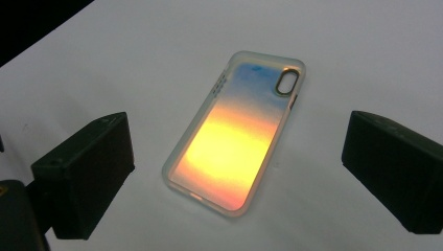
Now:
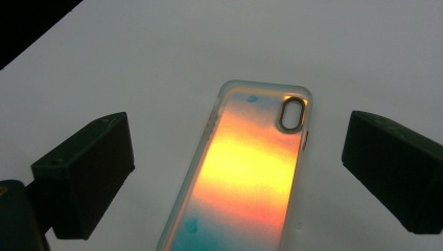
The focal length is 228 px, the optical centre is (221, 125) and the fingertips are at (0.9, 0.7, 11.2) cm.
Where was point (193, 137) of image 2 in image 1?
[203, 94]
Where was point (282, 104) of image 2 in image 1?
[281, 74]
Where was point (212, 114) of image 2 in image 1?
[221, 76]
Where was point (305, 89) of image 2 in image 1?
[301, 62]
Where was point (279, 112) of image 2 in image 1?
[277, 80]
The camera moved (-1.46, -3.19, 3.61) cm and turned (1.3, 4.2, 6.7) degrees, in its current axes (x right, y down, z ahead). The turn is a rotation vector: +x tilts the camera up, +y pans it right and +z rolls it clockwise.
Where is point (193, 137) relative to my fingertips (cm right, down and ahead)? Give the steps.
Match in image 1: (203, 94)
Lens distortion: small
Without the rotation = (203, 94) rotated by (-1.3, -4.2, -6.7) degrees = (183, 102)
Shift in y = 102 − 137 = -35 px
Pixels from centre = 102 − 125 = -23 px
Depth = (focal length × move down − pixels from centre × move ahead) / shift = (228 × (-3.19) − (-23) × 3.61) / (-35) = (-727.32 − (-83.03)) / (-35) = -644.29 / (-35) = 18.4 cm
Right of the camera = (x − centre x) × depth / focal length = (193 − 221) × 18.4 / 228 = -2.3 cm
Down from the camera = (y − centre y) × depth / focal length = (137 − 125) × 18.4 / 228 = 1.0 cm
From the fingertips = (right, down, depth) − fingertips = (-2.3, 1.0, 18.4) − (0.9, 0.7, 11.2) = (-3.2, 0.3, 7.2) cm
Would closing now pinch that exact spot? no
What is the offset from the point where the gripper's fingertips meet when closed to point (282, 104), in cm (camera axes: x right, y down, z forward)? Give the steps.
Match in image 1: (281, 74)
Lens distortion: small
Without the rotation = (281, 74) rotated by (-1.3, -4.2, -6.7) degrees = (257, 75)
Shift in y = 75 − 104 = -29 px
Pixels from centre = 75 − 125 = -50 px
Depth = (focal length × move down − pixels from centre × move ahead) / shift = (228 × (-3.19) − (-50) × 3.61) / (-29) = (-727.32 − (-180.5)) / (-29) = -546.82 / (-29) = 18.9 cm
Right of the camera = (x − centre x) × depth / focal length = (282 − 221) × 18.9 / 228 = 5.1 cm
Down from the camera = (y − centre y) × depth / focal length = (104 − 125) × 18.9 / 228 = -1.7 cm
From the fingertips = (right, down, depth) − fingertips = (5.1, -1.7, 18.9) − (0.9, 0.7, 11.2) = (4.2, -2.4, 7.7) cm
Would closing now pinch that exact spot? no
